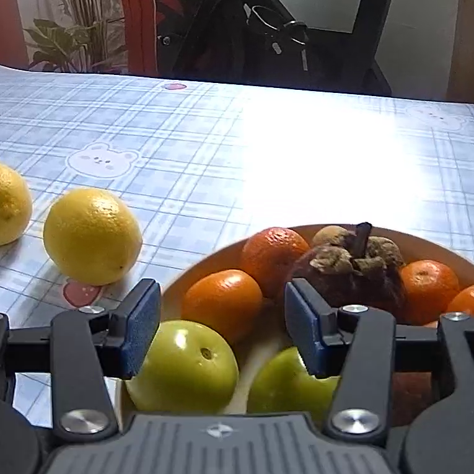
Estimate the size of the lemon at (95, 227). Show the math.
Actual span ≈ 5.2 cm
Edges: (72, 278), (111, 194)
Span in the image = √((111 - 72)² + (278 - 194)²) = 93 px
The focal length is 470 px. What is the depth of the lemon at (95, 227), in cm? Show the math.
Depth = focal length × actual span / span in the image = 470 × 5.2 / 93 = 26.3 cm
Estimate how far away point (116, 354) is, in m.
0.093
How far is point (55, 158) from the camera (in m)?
0.397
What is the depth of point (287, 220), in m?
0.308
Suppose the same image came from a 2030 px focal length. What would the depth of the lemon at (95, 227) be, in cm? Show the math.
Depth = focal length × actual span / span in the image = 2030 × 5.2 / 93 = 113.5 cm
